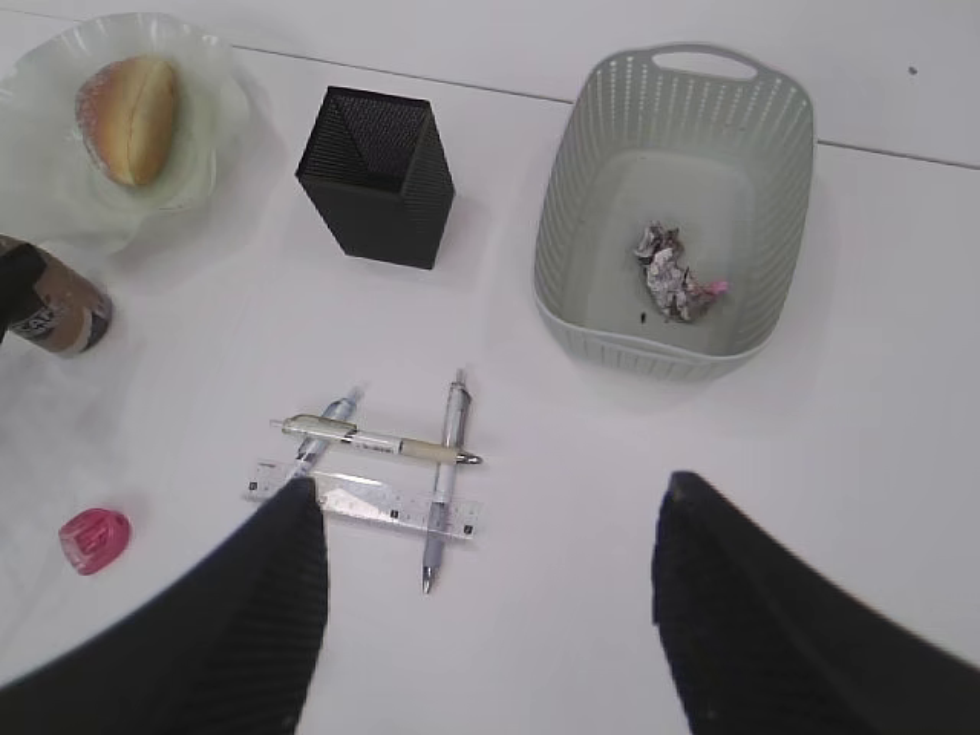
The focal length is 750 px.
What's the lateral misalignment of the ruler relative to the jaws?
left: 88 mm
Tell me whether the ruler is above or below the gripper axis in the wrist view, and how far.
down: 235 mm
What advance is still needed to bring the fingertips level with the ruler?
323 mm
